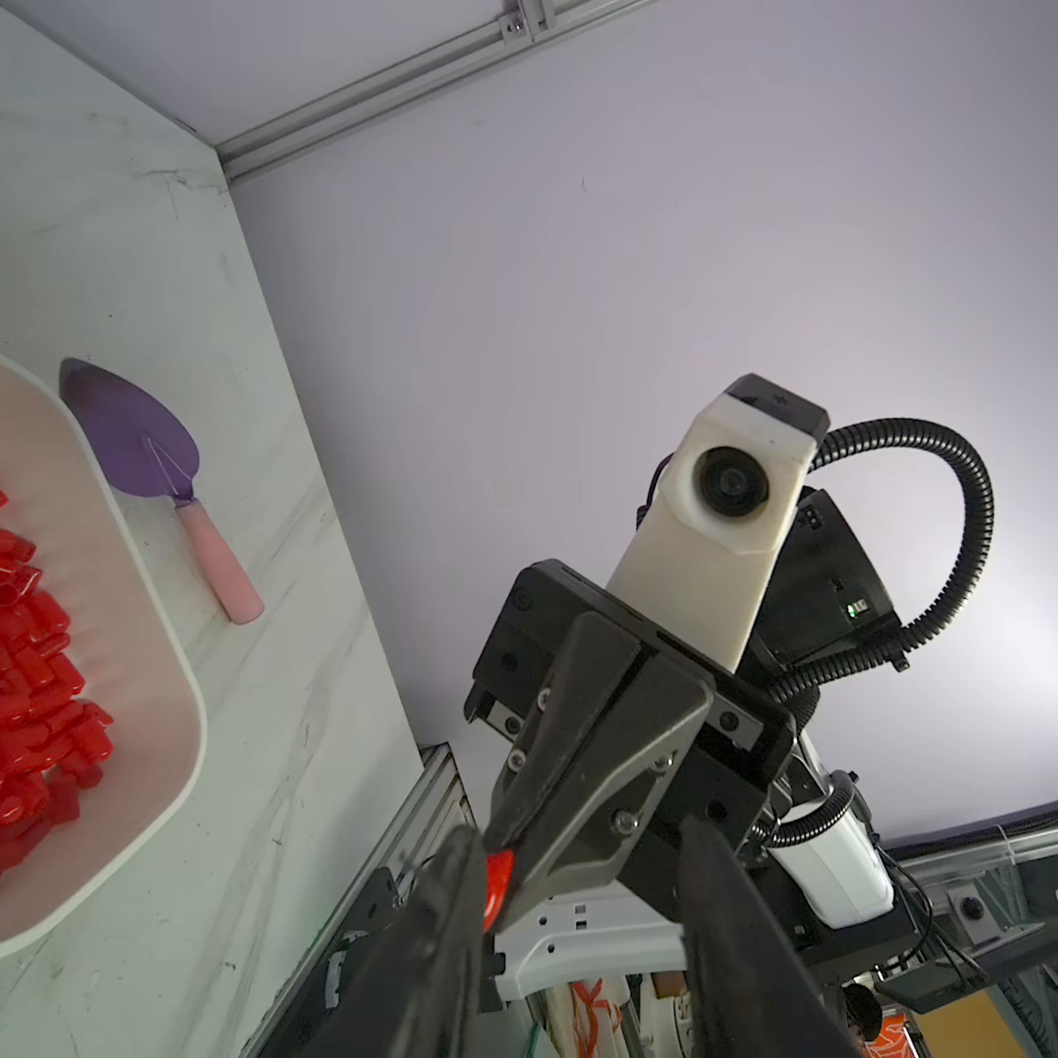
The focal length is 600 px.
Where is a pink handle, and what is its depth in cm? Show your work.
Position in the image: (227, 578)
Edges: (188, 502), (251, 620)
Apparent span = sqrt((251 - 188)**2 + (620 - 502)**2) = 134 px
Actual span ~ 10.0 cm
Depth = focal length * actual span / apparent span = 600 * 10.0 / 134 = 44.8 cm
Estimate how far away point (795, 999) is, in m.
0.061
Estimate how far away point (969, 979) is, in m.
0.568
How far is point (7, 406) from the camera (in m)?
0.317
